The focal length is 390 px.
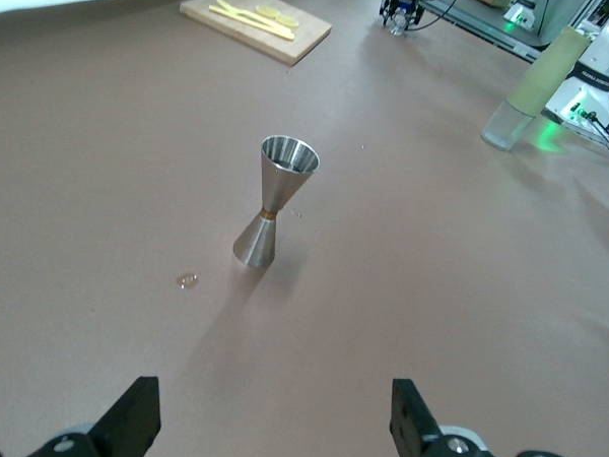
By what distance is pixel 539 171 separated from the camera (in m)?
0.81

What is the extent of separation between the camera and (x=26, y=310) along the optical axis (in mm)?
265

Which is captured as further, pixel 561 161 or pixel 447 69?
pixel 447 69

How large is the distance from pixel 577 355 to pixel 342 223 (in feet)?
0.98

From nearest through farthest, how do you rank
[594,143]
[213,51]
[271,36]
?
[213,51]
[271,36]
[594,143]

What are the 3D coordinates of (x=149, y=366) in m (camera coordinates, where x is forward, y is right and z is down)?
(0.267, -0.107, 0.095)

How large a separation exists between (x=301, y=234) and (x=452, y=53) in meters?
1.22

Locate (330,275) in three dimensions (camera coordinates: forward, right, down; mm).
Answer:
(390, 26, 47)

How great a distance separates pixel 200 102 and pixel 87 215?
263 mm

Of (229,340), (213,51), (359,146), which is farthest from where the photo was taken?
(213,51)

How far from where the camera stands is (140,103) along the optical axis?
49.2cm

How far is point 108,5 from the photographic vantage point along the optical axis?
666 millimetres

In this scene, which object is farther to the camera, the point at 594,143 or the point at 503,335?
the point at 594,143

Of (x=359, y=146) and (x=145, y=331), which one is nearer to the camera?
(x=145, y=331)

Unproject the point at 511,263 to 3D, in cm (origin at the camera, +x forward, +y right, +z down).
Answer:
(52.2, 27.5, 4.7)

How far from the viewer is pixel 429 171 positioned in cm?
63.5

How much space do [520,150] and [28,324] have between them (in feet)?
3.02

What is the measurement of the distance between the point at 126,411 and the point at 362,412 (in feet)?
0.72

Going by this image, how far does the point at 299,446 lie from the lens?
263mm

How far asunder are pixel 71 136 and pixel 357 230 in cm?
32.3

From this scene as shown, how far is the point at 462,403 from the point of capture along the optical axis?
0.33 metres

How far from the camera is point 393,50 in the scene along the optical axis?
1098 millimetres

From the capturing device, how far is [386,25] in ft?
4.23
